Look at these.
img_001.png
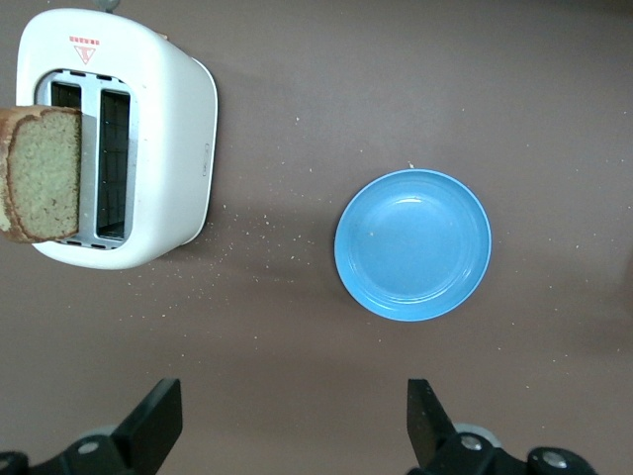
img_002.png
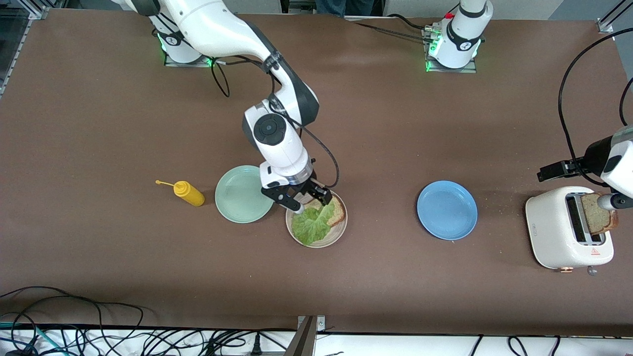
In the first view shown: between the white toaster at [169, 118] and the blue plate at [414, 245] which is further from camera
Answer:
blue plate
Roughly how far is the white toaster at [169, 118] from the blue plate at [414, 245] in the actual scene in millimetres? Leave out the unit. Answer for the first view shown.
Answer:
328
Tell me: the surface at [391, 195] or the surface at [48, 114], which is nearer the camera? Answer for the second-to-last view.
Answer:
surface at [48, 114]
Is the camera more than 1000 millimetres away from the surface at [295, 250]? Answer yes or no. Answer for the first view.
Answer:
No.
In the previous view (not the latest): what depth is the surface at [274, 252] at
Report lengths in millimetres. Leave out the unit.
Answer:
512
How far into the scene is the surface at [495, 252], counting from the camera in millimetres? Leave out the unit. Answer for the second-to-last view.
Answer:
514
